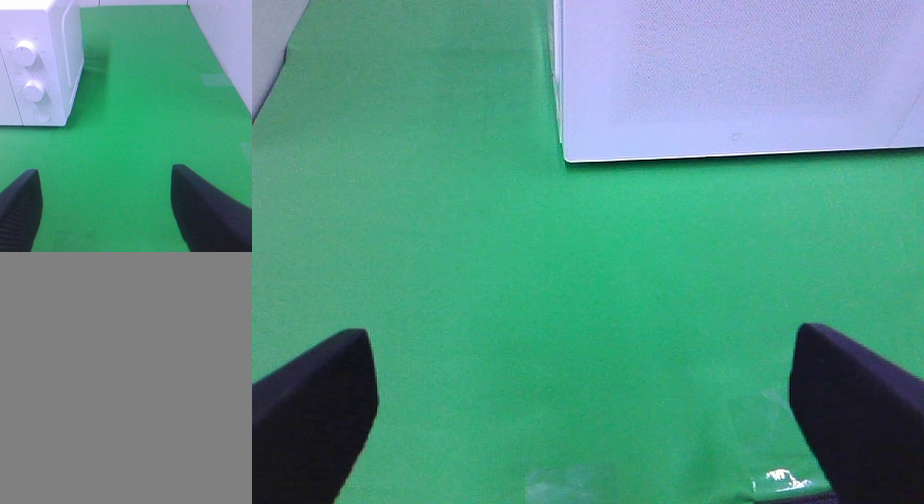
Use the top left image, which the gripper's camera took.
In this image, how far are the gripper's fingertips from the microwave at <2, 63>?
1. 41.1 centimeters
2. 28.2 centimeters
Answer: 1
